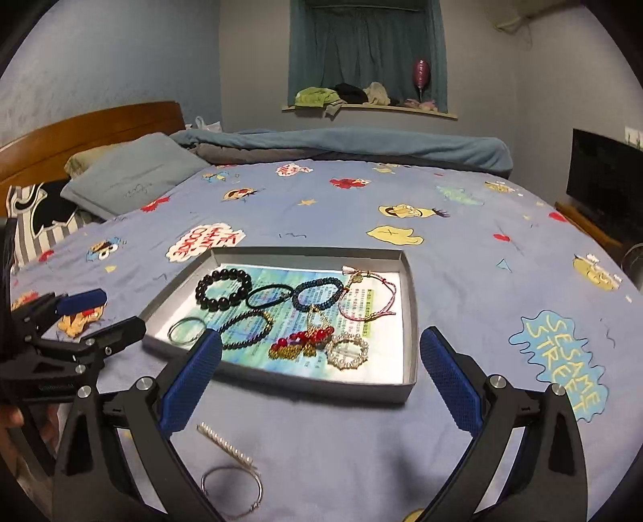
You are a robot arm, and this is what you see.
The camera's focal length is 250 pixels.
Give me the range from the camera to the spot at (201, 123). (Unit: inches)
~67.2 in.
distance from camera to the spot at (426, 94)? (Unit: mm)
~2022 mm.
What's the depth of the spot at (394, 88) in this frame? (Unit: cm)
~213.7 cm.
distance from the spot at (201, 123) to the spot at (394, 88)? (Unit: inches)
~80.2 in.
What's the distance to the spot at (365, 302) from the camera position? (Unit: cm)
~28.0 cm.
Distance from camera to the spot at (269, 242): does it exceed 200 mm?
Yep.
